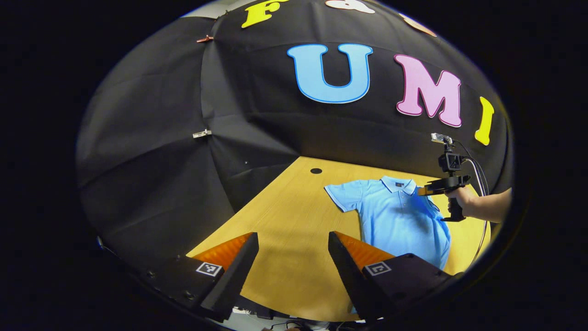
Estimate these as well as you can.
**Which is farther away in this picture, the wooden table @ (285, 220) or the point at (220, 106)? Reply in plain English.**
Of the wooden table @ (285, 220) and the point at (220, 106), the more remote from the camera is the point at (220, 106).

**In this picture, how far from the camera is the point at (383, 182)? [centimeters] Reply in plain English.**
From the lens, the point at (383, 182) is about 51.5 cm away.

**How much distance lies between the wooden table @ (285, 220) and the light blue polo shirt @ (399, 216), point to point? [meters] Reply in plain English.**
The segment joining the wooden table @ (285, 220) and the light blue polo shirt @ (399, 216) has a length of 0.358 m.

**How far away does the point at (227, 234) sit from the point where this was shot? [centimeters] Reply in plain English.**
Measured from the camera, the point at (227, 234) is 33.3 cm away.

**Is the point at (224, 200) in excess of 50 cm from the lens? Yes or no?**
Yes

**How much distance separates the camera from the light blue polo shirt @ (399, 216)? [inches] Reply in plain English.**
Seen from the camera, the light blue polo shirt @ (399, 216) lies at a depth of 13.8 in.

